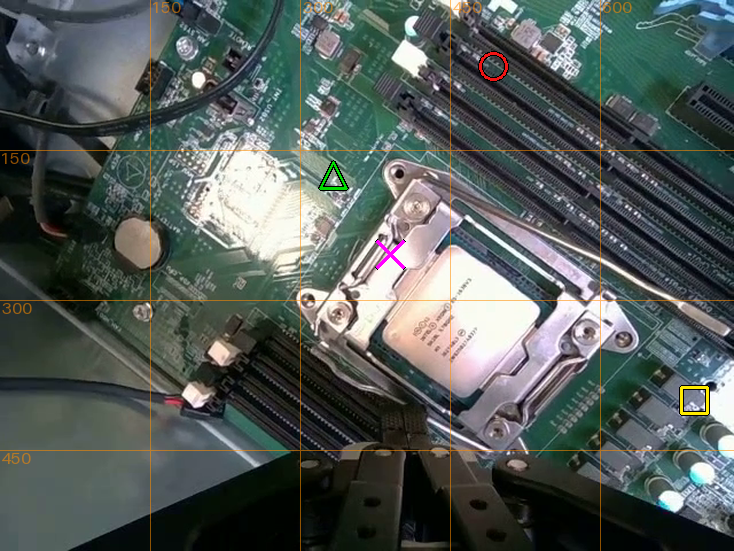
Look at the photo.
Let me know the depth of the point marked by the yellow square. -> Around 14.5 centimetres
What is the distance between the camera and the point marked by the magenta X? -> Around 15.0 centimetres
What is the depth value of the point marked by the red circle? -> Around 13.9 centimetres
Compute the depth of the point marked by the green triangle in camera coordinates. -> Around 15.6 centimetres
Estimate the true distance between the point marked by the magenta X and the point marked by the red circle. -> Around 6.7 centimetres
